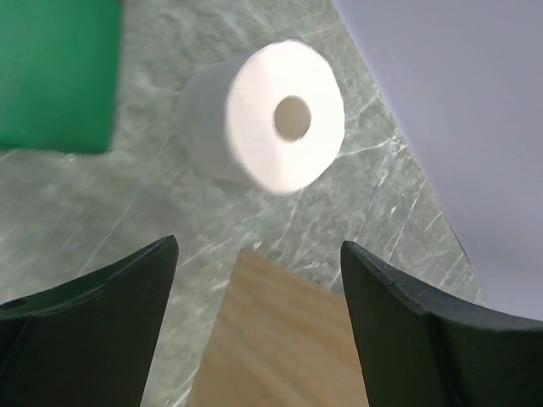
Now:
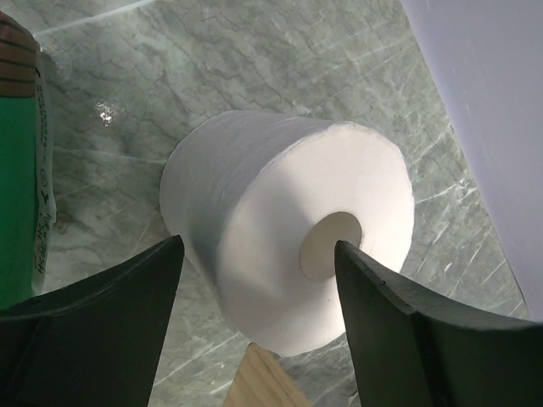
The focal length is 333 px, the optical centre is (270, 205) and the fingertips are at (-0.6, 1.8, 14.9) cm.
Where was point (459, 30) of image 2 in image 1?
[372, 18]
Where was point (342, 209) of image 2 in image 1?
[297, 95]
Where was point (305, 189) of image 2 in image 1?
[274, 76]
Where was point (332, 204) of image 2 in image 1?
[291, 90]
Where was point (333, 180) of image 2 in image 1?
[289, 74]
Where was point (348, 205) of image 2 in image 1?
[300, 94]
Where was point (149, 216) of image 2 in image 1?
[169, 131]
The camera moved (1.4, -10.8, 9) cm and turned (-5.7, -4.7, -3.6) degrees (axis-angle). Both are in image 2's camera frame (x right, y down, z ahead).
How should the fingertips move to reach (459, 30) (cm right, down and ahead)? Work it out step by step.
In image 1: (372, 18)
Lens distortion: small
Without the rotation = (372, 18) rotated by (5.7, 4.7, 3.6) degrees = (424, -27)
Shift in y = -27 − 30 = -57 px
Pixels from centre = -27 − 205 = -232 px
Depth = (focal length × move down − pixels from centre × move ahead) ÷ shift = (333 × (-10.8) − (-232) × 9) ÷ (-57) = (-3596.4 − (-2088)) ÷ (-57) = -1508.4 ÷ (-57) = 26.5 cm
Right of the camera ≈ 15.3 cm
Down from the camera ≈ -14.2 cm
From the fingertips = (right, down, depth) − fingertips = (15.3, -14.2, 26.5) − (-0.6, 1.8, 14.9) = (15.9, -16.0, 11.6) cm
Between the fingers? no
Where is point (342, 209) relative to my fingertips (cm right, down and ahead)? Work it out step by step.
In image 1: (297, 95)
Lens distortion: small
Without the rotation = (297, 95) rotated by (5.7, 4.7, 3.6) degrees = (335, 58)
Shift in y = 58 − 209 = -151 px
Pixels from centre = 58 − 205 = -147 px
Depth = (focal length × move down − pixels from centre × move ahead) ÷ shift = (333 × (-10.8) − (-147) × 9) ÷ (-151) = (-3596.4 − (-1323)) ÷ (-151) = -2273.4 ÷ (-151) = 15.1 cm
Right of the camera = (x − centre x) × depth ÷ focal length = (342 − 270) × 15.1 ÷ 333 = 3.3 cm
Down from the camera = (y − centre y) × depth ÷ focal length = (209 − 205) × 15.1 ÷ 333 = 0.2 cm
From the fingertips = (right, down, depth) − fingertips = (3.3, 0.2, 15.1) − (-0.6, 1.8, 14.9) = (3.9, -1.6, 0.2) cm
Between the fingers? maybe
